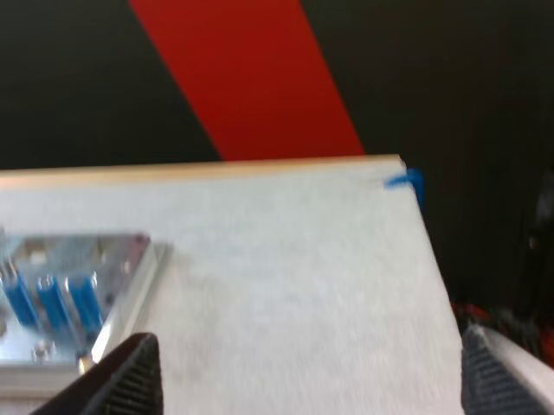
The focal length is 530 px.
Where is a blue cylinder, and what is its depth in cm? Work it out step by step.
Location: (48, 291)
Endpoints: (43, 276), (61, 328)
Size in the image = sqrt((61 - 43)^2 + (328 - 276)^2) = 55 px
True size ≈ 5.1 cm
Distance from the camera = focal length * true size / size in the image = 530 * 5.1 / 55 = 49.1 cm
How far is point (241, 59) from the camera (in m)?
1.023
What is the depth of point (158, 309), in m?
0.570
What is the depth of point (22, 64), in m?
1.039
